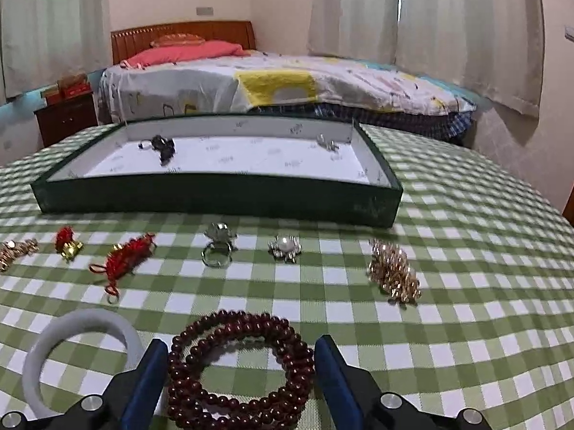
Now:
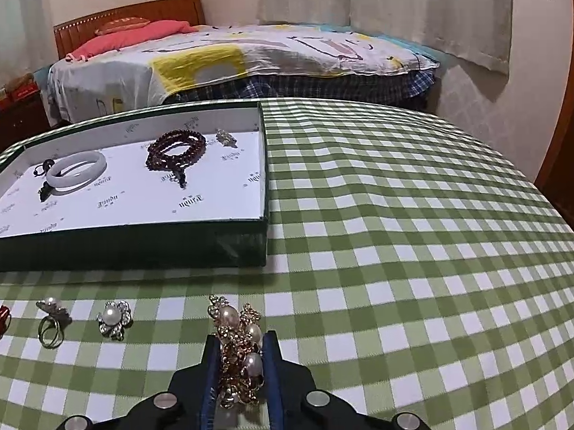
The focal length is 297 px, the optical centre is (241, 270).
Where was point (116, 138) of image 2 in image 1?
[225, 130]
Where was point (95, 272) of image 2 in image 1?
[250, 217]
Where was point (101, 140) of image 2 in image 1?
[209, 129]
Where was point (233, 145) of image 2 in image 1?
[335, 151]
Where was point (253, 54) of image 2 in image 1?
[323, 82]
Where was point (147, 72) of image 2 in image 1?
[233, 83]
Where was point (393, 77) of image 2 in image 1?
[435, 117]
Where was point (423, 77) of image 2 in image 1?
[461, 119]
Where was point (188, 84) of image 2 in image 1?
[267, 100]
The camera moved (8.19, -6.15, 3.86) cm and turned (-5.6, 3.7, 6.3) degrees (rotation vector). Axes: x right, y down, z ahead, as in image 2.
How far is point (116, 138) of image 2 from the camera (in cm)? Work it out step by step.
Same point in image 1: (225, 130)
Lens distortion: too large to triangulate
Depth by eye ≈ 30.7 cm
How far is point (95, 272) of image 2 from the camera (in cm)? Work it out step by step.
Same point in image 1: (250, 217)
Lens distortion: too large to triangulate
Depth by eye ≈ 17.7 cm
